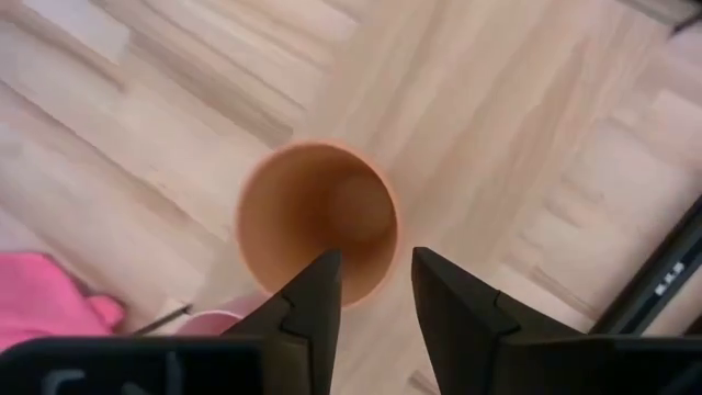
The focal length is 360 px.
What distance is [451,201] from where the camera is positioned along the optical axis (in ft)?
0.90

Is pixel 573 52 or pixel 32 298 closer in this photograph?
pixel 573 52

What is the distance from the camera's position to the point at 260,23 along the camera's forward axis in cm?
34.6

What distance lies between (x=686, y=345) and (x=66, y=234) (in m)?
0.53

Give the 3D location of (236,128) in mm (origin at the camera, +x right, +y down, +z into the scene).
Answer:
(-113, -72, 357)

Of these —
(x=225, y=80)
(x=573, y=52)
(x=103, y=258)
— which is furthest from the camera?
(x=103, y=258)

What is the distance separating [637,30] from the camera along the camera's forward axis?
24.3 centimetres

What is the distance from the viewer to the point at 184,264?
0.38 m

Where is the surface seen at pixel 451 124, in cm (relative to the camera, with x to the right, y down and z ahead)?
(7.9, -5.8, 27.1)

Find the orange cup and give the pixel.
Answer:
[318,219]

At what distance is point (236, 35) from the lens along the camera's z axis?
0.35 m

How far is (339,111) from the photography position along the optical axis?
0.951 feet

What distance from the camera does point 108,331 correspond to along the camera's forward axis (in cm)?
37.9

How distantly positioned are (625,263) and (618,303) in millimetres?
33

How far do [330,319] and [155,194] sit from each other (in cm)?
36.8

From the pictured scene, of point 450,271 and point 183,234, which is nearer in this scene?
point 450,271

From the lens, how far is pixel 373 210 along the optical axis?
11.28 inches

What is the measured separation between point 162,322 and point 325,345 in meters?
0.38
